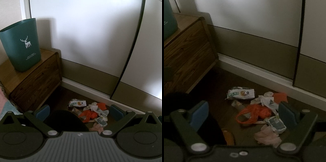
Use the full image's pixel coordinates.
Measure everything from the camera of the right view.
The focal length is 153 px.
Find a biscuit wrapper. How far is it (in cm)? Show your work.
Pixel: (240, 93)
Endpoints: (227, 93), (254, 93)
Size in the image = 254 - 227 = 27 px
Physical size ~ 16.1 cm
Distance = focal length * physical size / size in the image = 153 * 16.1 / 27 = 91.2 cm
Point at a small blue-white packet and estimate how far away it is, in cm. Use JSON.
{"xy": [277, 124], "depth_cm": 72.7}
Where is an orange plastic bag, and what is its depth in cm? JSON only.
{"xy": [255, 112], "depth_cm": 78.4}
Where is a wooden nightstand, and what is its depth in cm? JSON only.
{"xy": [186, 52], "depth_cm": 75.3}
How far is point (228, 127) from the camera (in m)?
0.786
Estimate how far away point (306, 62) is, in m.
0.616
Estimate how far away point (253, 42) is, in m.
0.774
